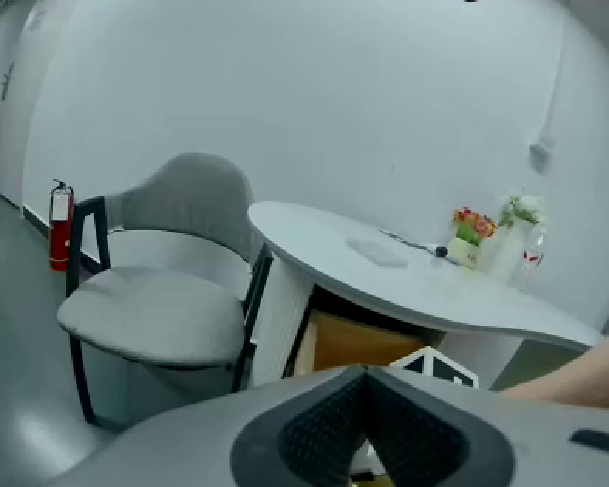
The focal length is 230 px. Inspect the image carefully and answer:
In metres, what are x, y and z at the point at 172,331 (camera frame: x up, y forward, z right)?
(-0.195, 0.503, -0.309)

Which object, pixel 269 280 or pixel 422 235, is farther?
pixel 422 235

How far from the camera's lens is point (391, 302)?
0.21m

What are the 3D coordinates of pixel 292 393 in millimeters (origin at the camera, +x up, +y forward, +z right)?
(-55, 78, -6)

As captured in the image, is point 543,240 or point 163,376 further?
point 163,376

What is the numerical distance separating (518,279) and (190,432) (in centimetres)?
92.2

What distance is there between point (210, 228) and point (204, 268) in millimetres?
220

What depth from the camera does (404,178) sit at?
752 mm

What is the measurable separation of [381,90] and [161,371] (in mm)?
1358

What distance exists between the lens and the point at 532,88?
55.3cm

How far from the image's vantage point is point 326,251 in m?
0.30

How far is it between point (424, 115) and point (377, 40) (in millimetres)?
337

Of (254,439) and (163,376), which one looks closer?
(254,439)

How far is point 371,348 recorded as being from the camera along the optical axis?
0.39 m

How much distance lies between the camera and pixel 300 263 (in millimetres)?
244

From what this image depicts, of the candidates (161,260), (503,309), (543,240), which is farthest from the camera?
(161,260)

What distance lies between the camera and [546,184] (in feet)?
2.01

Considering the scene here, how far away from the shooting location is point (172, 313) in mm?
559

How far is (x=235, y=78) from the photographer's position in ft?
2.66

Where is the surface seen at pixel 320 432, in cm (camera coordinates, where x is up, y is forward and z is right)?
(-6.4, 6.6, 0.2)

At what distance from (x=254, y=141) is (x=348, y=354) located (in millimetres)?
776

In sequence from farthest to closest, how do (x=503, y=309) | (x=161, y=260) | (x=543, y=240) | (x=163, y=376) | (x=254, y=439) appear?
(x=161, y=260)
(x=163, y=376)
(x=543, y=240)
(x=503, y=309)
(x=254, y=439)

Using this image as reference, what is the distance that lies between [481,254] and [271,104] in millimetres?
944
